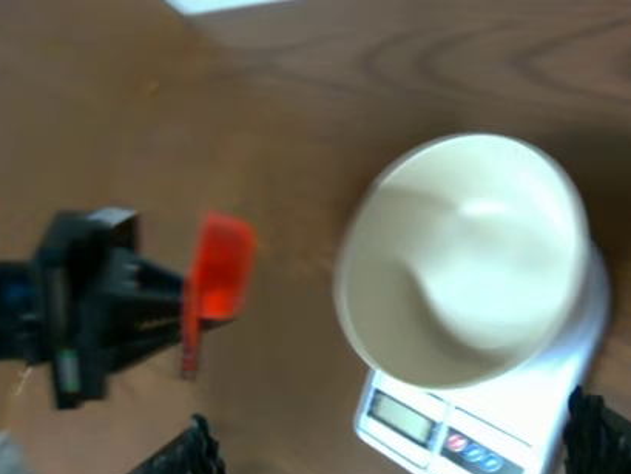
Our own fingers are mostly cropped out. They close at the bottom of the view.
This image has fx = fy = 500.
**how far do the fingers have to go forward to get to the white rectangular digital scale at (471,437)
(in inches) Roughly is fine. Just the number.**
8

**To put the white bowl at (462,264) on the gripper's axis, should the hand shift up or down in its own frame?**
down

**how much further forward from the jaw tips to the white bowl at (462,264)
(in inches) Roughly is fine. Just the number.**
11

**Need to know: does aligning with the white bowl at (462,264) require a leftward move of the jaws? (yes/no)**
No.

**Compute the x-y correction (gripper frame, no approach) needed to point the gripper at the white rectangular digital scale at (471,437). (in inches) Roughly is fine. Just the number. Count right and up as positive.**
[3, -7]

